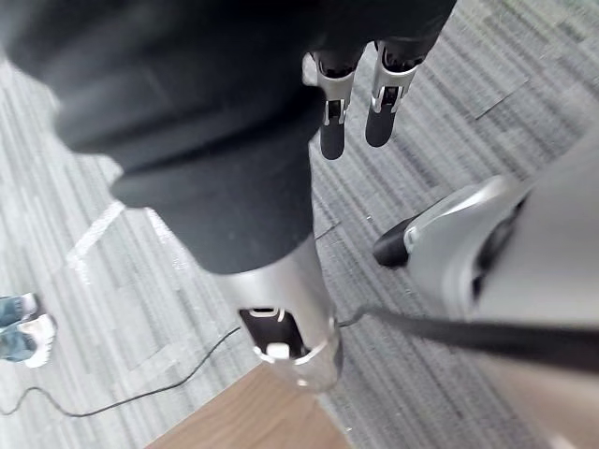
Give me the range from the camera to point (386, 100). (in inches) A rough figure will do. 6 in
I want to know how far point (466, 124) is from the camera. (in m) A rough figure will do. 0.55 m
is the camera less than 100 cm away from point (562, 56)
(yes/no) Yes
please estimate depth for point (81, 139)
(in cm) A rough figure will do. 5 cm
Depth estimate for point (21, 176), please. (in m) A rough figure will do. 1.20 m
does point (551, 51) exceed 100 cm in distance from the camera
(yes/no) No
